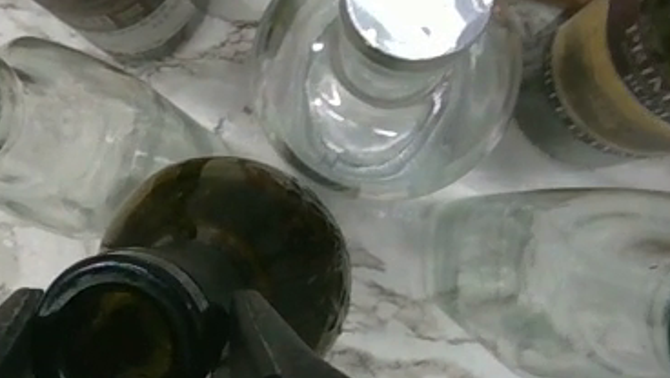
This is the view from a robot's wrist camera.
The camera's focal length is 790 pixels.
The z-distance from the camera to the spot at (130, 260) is 120 millimetres.
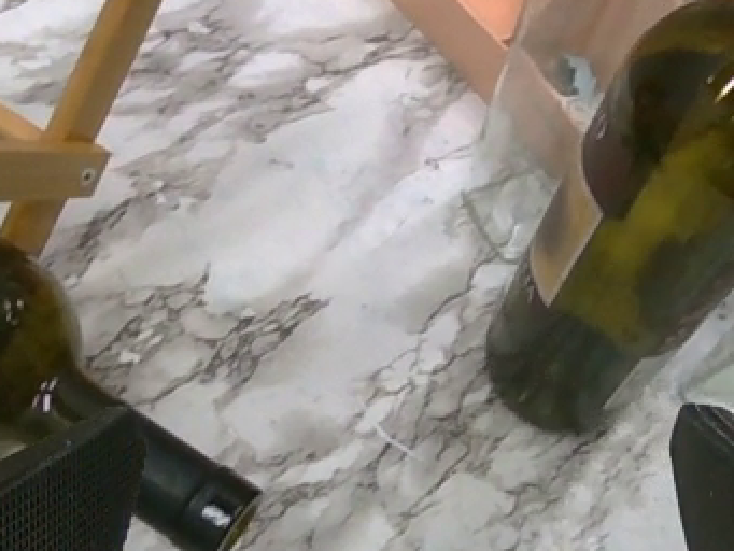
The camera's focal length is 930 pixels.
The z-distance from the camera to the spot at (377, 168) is 488 millimetres.
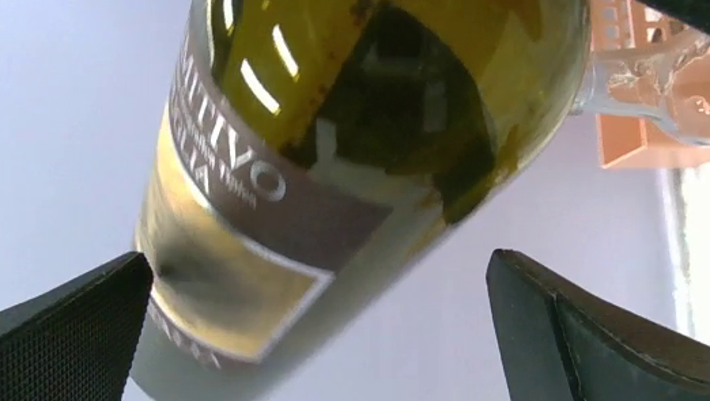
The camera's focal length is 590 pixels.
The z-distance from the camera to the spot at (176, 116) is 115 millimetres.
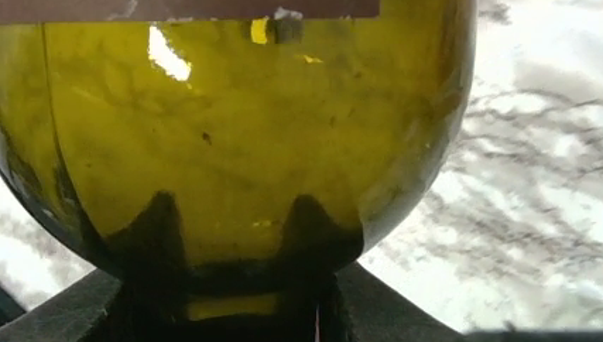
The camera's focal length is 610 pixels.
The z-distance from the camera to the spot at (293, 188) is 69 millimetres.
